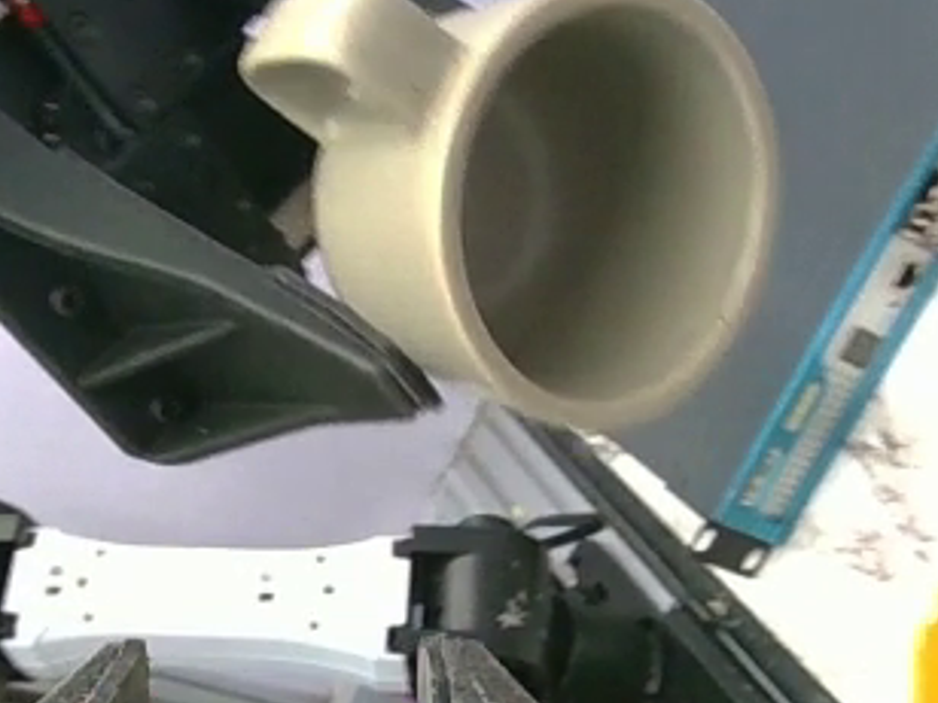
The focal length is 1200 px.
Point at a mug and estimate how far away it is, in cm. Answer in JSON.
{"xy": [549, 174], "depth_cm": 21.0}
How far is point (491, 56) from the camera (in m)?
0.16
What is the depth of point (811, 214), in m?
0.55
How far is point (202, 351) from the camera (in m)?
0.23
